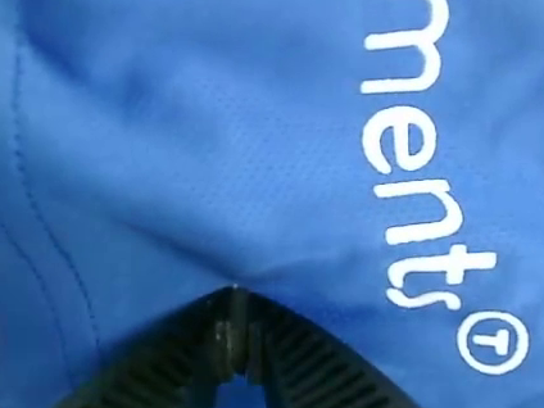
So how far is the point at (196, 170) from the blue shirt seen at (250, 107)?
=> Estimated: 0.6 inches.
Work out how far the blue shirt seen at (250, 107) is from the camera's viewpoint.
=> Around 4.5 inches.
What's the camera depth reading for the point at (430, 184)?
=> It's about 5.0 inches away.
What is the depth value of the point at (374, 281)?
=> That's 5.1 inches.
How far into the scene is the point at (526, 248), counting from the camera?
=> 5.2 inches.
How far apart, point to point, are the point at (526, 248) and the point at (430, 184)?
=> I get 1.1 inches.
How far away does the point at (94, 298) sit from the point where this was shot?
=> It's roughly 4.7 inches from the lens.
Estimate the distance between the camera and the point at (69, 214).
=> The point at (69, 214) sits about 4.5 inches away.
